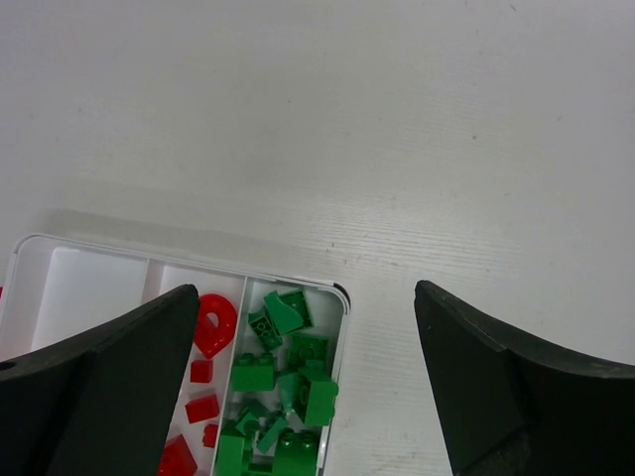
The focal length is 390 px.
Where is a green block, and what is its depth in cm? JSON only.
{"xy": [252, 372], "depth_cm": 30.0}
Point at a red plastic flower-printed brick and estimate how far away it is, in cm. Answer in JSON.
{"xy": [201, 409], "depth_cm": 32.0}
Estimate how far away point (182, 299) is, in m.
0.13
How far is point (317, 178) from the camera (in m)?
0.35
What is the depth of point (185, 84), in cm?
36.0
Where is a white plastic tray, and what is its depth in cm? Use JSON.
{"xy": [66, 287], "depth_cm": 33.8}
